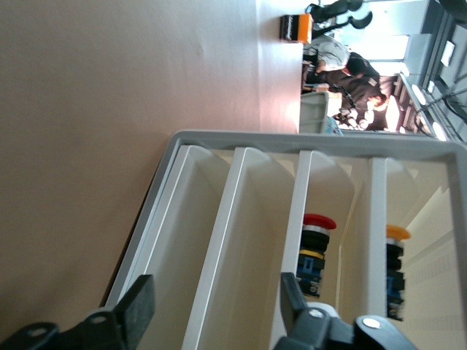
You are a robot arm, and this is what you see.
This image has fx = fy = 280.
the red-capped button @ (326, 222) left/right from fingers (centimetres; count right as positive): 10
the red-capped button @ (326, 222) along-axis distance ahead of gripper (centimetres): 12
